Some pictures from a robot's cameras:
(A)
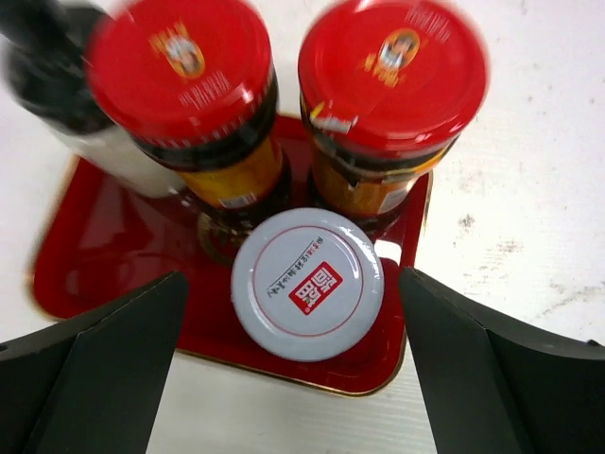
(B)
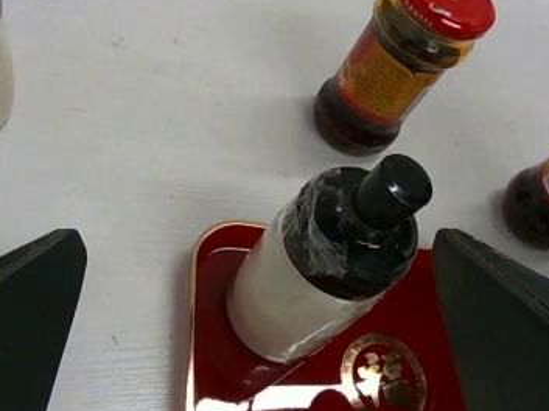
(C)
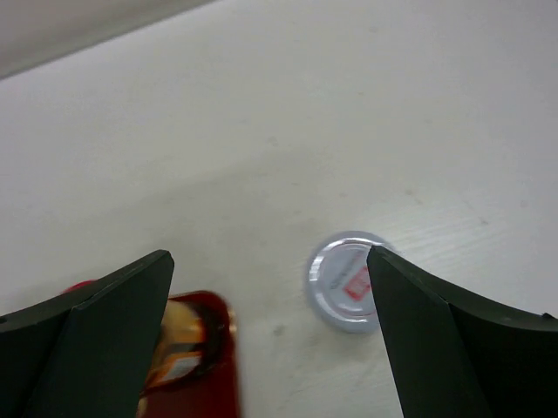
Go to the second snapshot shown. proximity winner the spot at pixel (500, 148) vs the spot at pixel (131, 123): spot at pixel (131, 123)
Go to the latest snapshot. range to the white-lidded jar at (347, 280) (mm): 206
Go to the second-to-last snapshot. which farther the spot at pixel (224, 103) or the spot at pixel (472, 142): spot at pixel (472, 142)
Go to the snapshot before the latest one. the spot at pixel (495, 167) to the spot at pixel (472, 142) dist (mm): 27
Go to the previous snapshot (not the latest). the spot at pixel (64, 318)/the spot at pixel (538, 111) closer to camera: spot at pixel (64, 318)
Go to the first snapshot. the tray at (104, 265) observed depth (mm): 251
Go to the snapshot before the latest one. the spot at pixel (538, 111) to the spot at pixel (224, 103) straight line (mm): 310
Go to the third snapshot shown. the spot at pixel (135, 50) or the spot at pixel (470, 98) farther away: spot at pixel (135, 50)
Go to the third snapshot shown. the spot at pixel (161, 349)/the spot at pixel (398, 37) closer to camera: spot at pixel (161, 349)
